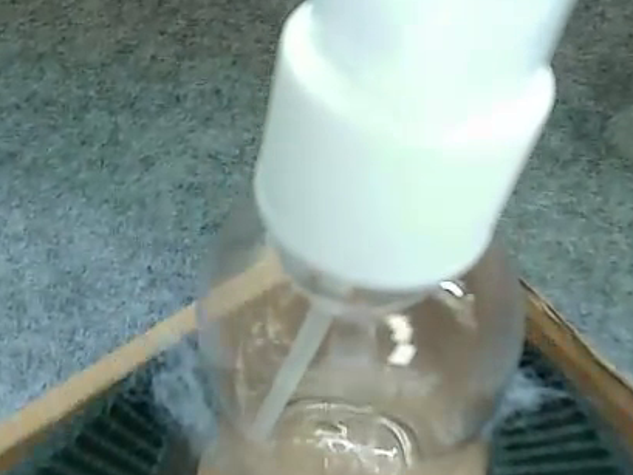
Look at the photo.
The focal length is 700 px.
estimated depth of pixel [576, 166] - 20.7 cm
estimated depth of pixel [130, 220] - 19.7 cm
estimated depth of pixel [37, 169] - 20.7 cm
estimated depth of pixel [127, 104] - 22.1 cm
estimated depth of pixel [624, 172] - 20.5 cm
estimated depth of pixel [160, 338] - 13.1 cm
